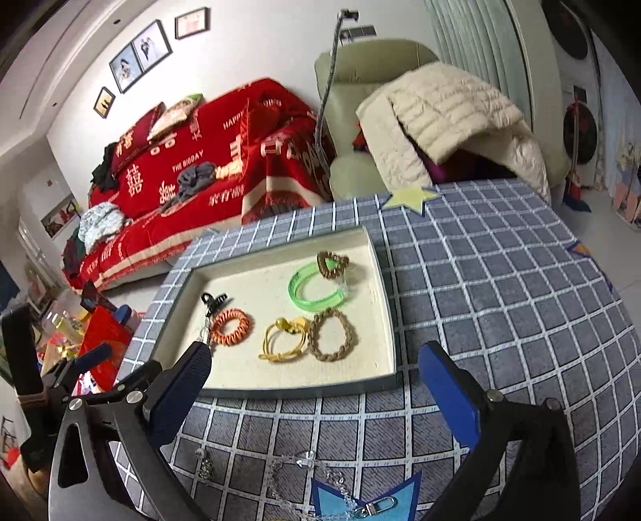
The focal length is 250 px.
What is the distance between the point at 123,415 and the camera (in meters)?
0.050

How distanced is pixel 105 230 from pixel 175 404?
7.603ft

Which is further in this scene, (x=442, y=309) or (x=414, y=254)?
(x=414, y=254)

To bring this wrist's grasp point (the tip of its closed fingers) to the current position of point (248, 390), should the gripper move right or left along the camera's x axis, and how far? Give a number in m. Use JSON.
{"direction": "left", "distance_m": 0.059}

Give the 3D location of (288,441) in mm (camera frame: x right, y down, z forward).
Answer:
(-22, 147, 181)

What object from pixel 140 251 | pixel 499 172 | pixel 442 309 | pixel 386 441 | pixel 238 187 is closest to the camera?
pixel 386 441

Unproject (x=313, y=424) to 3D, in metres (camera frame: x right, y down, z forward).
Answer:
(0.000, 0.132, 0.188)

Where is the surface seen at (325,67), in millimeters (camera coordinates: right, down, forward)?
(56, -1017, 896)

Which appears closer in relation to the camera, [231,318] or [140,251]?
[231,318]

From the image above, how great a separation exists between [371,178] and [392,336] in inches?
21.42

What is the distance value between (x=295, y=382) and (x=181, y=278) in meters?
0.340

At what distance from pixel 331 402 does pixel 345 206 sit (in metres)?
0.339

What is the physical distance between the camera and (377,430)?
16.8 cm

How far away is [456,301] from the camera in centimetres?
22.9

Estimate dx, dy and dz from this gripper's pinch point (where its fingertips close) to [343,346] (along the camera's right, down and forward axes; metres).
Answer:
(0.028, 0.034, 0.100)

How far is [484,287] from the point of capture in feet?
0.742

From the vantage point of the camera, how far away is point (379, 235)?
0.351m

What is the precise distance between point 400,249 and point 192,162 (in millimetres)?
1665

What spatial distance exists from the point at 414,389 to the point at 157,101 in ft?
7.883

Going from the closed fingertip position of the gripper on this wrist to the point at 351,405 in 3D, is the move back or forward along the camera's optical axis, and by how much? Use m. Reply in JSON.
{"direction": "forward", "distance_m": 0.062}

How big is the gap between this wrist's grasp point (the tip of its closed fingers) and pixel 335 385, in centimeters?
7.3

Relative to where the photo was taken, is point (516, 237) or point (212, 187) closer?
point (516, 237)

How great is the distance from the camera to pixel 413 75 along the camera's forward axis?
1.796 ft

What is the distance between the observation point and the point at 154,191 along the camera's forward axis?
5.194ft

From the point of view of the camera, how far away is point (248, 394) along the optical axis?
0.678ft

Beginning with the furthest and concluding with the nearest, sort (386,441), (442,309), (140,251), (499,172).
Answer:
(140,251), (499,172), (442,309), (386,441)

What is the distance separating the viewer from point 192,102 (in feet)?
4.324
